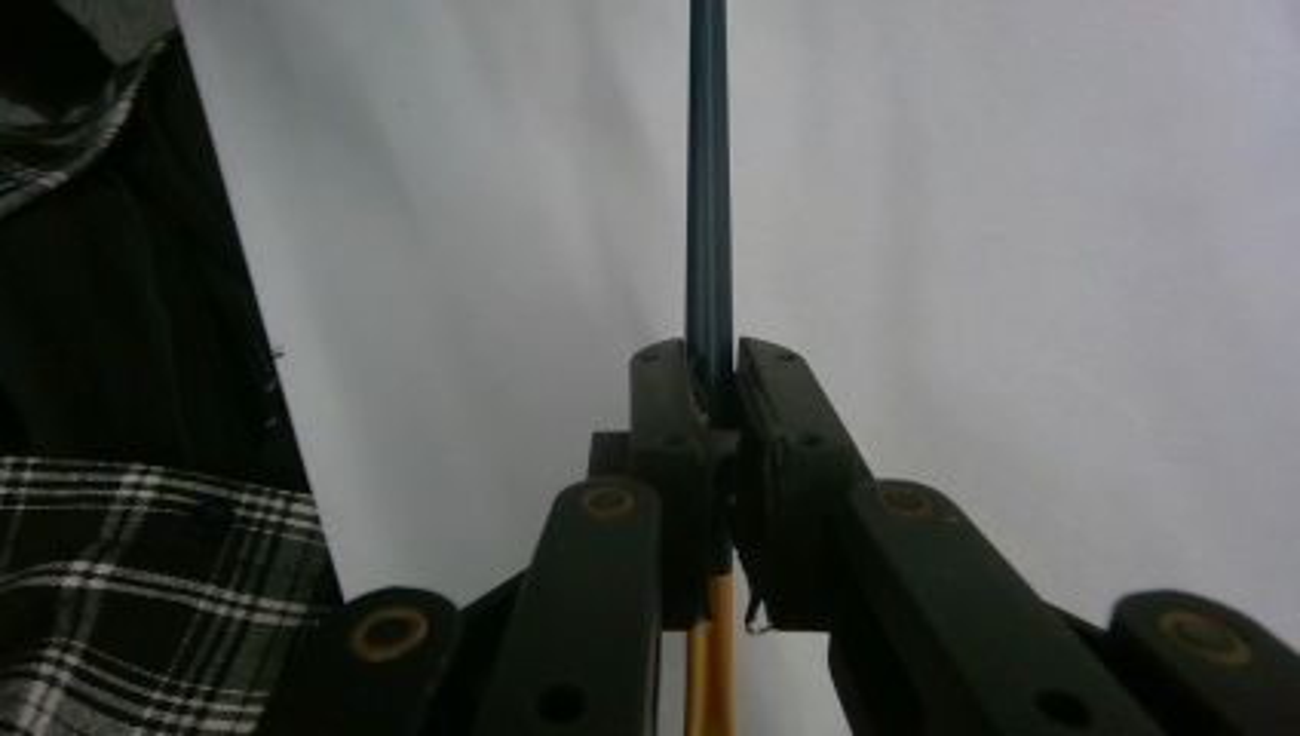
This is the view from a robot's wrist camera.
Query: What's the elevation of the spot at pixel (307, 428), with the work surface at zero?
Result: Its height is 0.0 cm.
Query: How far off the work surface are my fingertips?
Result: The drop is 5.8 cm.
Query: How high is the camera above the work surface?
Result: The camera is at 17.1 cm.
